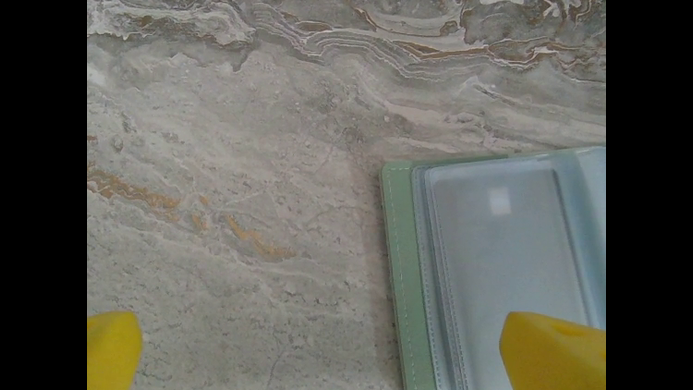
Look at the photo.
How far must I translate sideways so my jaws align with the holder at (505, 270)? The lateral shift required before the jaws line up with the holder at (505, 270) is 73 mm right.
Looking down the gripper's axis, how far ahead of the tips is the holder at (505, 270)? Ignoring sideways offset, the holder at (505, 270) is ahead of the fingertips along the tool axis by 47 mm.
